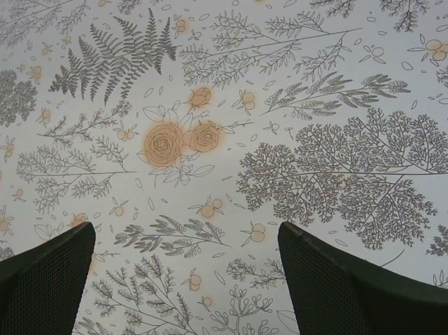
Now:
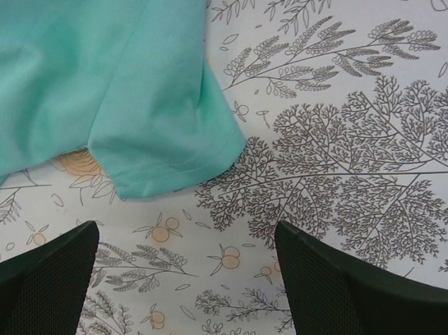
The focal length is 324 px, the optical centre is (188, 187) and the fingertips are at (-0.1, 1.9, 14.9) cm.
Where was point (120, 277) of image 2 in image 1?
[172, 243]
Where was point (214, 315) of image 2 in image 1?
[241, 281]
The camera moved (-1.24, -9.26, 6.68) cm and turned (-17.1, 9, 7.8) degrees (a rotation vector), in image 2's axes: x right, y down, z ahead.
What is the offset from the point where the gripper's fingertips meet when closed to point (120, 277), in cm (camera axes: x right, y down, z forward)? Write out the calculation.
Match in image 1: (172, 243)
Lens distortion: small
Without the rotation = (172, 243) rotated by (17.1, -9, -7.8) degrees = (122, 151)
Parallax in y = 151 - 277 = -126 px
Pixels from centre = 151 - 187 = -36 px
Depth = (focal length * move down - pixels from centre * move ahead) / parallax = (324 * (-9.26) - (-36) * 6.68) / (-126) = (-3000.24 - (-240.48)) / (-126) = -2759.76 / (-126) = 21.9 cm
Right of the camera = (x - centre x) * depth / focal length = (120 - 188) * 21.9 / 324 = -4.6 cm
Down from the camera = (y - centre y) * depth / focal length = (277 - 187) * 21.9 / 324 = 6.1 cm
From the fingertips = (right, down, depth) - fingertips = (-4.6, 6.1, 21.9) - (-0.1, 1.9, 14.9) = (-4.5, 4.2, 7.0) cm
Between the fingers? no
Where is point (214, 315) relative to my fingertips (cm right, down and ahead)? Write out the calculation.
Match in image 1: (241, 281)
Lens distortion: small
Without the rotation = (241, 281) rotated by (17.1, -9, -7.8) degrees = (194, 177)
Parallax in y = 177 - 315 = -138 px
Pixels from centre = 177 - 187 = -10 px
Depth = (focal length * move down - pixels from centre * move ahead) / parallax = (324 * (-9.26) - (-10) * 6.68) / (-138) = (-3000.24 - (-66.8)) / (-138) = -2933.44 / (-138) = 21.3 cm
Right of the camera = (x - centre x) * depth / focal length = (214 - 188) * 21.3 / 324 = 1.7 cm
Down from the camera = (y - centre y) * depth / focal length = (315 - 187) * 21.3 / 324 = 8.4 cm
From the fingertips = (right, down, depth) - fingertips = (1.7, 8.4, 21.3) - (-0.1, 1.9, 14.9) = (1.8, 6.5, 6.4) cm
Between the fingers? no
